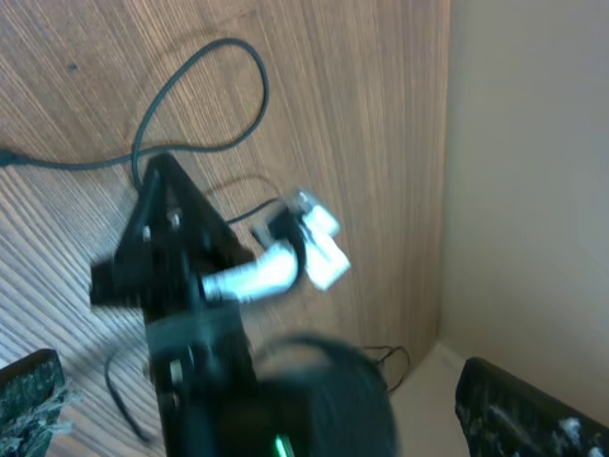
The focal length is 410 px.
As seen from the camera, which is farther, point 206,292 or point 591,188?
point 591,188

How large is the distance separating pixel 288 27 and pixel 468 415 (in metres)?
0.354

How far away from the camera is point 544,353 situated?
32.60 inches

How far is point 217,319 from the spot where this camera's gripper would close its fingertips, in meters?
0.126

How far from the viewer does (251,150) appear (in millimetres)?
395

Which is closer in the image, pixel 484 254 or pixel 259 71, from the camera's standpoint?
pixel 259 71

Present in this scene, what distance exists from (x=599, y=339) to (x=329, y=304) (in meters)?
0.453

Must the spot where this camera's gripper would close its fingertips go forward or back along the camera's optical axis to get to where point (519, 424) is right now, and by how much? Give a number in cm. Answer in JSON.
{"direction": "back", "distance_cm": 1.7}

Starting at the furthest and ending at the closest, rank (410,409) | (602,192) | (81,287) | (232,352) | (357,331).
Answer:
(410,409) → (357,331) → (602,192) → (81,287) → (232,352)

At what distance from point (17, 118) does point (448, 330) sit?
0.989 metres

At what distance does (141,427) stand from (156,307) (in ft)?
0.996

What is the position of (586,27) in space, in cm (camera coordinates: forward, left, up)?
(44.9, -28.9, 20.7)

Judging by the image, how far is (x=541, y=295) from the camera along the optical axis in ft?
2.400

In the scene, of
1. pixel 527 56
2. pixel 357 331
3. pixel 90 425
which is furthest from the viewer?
pixel 357 331

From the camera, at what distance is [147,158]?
0.322m

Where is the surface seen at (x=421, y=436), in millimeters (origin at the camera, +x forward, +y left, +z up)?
(974, -269, -480)

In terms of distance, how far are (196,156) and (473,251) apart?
1.958 feet

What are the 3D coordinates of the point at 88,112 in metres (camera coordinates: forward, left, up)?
(0.275, 0.152, 0.082)

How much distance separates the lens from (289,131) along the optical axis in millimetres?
420

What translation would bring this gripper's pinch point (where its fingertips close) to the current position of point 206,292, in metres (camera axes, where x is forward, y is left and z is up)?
(0.121, 0.043, 0.000)

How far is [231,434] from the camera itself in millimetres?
173

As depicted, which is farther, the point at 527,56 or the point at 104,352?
the point at 527,56

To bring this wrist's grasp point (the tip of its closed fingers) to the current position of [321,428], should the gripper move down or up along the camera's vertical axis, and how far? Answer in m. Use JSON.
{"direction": "down", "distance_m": 0.042}

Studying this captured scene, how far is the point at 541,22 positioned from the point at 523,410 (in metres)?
0.522

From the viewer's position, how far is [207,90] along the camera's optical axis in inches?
13.21

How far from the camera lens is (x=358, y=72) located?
1.498 feet

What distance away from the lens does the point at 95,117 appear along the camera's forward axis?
0.281 metres
